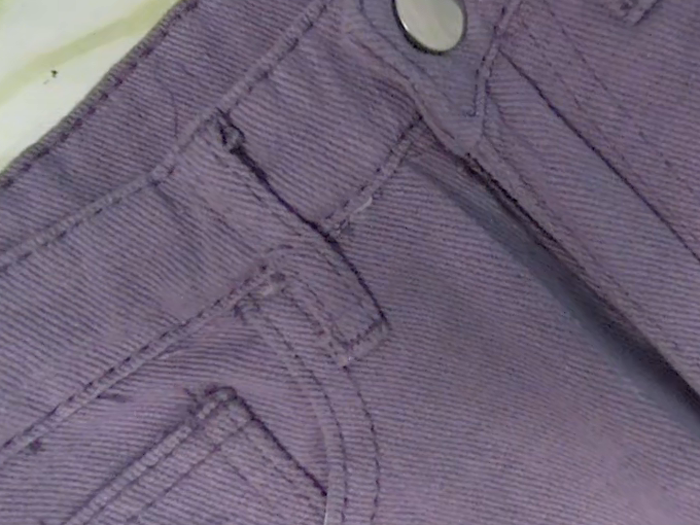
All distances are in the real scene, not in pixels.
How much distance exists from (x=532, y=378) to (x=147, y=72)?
10.7 cm

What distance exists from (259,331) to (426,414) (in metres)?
0.041

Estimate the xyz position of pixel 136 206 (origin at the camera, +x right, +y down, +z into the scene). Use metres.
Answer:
(-0.044, -0.012, 0.164)

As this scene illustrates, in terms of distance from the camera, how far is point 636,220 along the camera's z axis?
0.145 metres

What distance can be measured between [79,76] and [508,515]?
0.134m

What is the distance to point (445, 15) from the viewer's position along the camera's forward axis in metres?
0.147

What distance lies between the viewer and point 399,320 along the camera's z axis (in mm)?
157

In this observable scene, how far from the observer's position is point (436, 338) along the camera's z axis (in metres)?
0.157

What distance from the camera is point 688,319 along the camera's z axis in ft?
0.475

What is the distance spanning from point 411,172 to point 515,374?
4.9cm

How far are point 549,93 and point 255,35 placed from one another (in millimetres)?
66

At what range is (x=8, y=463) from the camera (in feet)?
0.545

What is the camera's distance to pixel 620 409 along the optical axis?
0.150m

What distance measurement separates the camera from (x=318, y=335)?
160 mm

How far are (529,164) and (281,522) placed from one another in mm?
93

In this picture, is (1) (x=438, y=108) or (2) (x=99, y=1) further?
(2) (x=99, y=1)

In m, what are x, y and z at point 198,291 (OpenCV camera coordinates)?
(-0.031, 0.006, 0.163)

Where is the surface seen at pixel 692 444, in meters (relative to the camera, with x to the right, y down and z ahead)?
(0.079, 0.040, 0.148)

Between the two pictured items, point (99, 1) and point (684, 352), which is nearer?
point (684, 352)

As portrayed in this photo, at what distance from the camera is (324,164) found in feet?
0.501
